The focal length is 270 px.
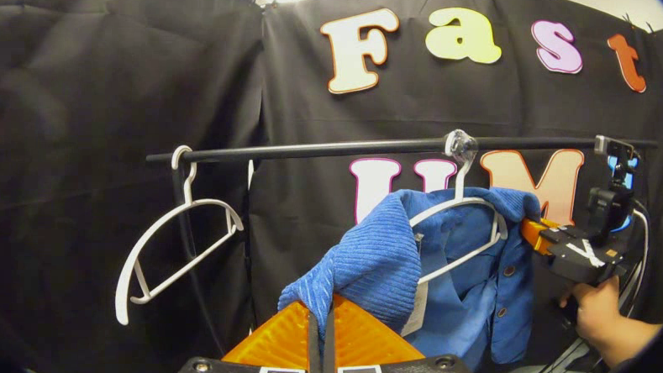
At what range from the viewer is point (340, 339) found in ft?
0.301

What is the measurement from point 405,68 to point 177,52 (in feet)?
2.150

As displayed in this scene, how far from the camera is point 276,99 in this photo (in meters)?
0.878

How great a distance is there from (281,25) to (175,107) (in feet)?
2.003

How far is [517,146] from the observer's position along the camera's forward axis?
0.948ft

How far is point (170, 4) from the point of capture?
45.0 cm

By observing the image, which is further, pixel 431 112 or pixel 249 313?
pixel 249 313

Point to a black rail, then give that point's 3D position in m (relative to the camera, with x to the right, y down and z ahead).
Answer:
(370, 149), at (0.047, -0.050, 0.311)

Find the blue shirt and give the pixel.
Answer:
(455, 278)

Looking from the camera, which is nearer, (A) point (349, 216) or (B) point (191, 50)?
(B) point (191, 50)

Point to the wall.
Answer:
(76,118)

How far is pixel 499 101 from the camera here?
0.625 meters

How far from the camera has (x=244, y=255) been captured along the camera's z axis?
0.887 meters

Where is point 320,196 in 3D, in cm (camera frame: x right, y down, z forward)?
(-3.4, 3.5, 84.5)

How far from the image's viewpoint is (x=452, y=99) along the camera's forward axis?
0.686m

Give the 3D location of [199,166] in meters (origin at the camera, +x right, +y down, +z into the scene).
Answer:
(-0.361, -0.059, 0.671)

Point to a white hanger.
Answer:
(463, 237)

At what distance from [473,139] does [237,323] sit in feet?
3.303

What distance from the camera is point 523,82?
1.928 ft

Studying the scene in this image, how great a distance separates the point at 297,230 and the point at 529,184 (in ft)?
2.393

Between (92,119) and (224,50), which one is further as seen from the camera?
(224,50)
